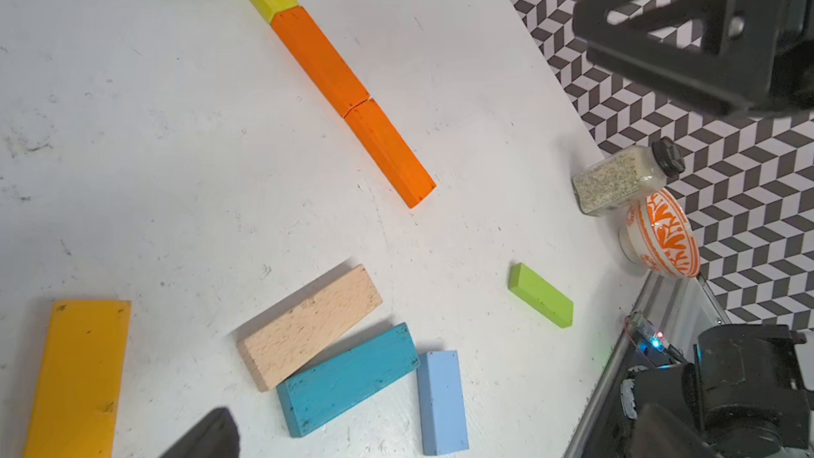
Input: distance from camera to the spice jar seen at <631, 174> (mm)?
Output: 474 millimeters
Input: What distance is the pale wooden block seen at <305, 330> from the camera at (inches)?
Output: 10.2 inches
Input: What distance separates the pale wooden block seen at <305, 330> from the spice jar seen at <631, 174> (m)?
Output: 0.382 meters
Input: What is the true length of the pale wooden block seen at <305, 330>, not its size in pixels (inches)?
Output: 3.6 inches
